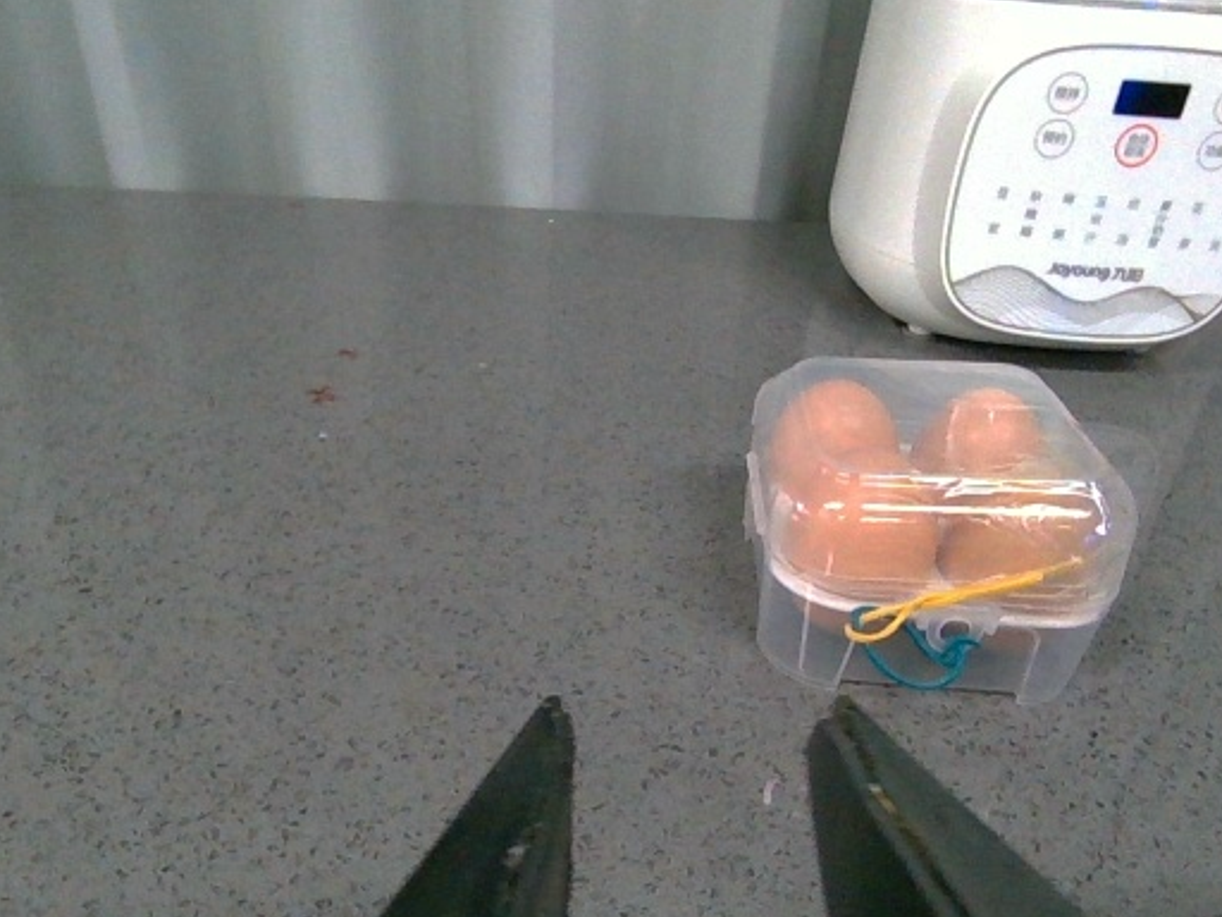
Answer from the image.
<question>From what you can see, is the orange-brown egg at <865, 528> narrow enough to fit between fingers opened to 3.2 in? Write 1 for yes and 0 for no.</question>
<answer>1</answer>
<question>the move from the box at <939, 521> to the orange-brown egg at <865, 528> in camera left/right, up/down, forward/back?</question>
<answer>0.8 in to the left, 0.1 in down, 0.1 in back</answer>
